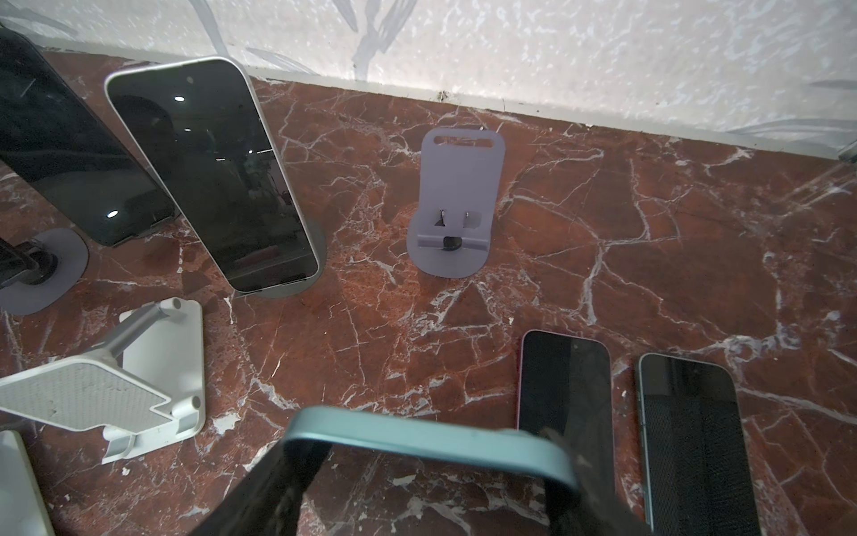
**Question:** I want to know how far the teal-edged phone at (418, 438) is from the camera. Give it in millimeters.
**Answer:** 67 mm

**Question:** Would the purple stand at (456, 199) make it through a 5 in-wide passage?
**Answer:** yes

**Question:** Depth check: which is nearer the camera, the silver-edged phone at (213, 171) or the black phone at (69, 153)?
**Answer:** the silver-edged phone

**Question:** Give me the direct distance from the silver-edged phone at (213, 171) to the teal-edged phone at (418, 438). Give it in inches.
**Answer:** 7.9 in

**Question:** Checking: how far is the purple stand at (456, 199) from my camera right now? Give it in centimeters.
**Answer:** 23.3 cm

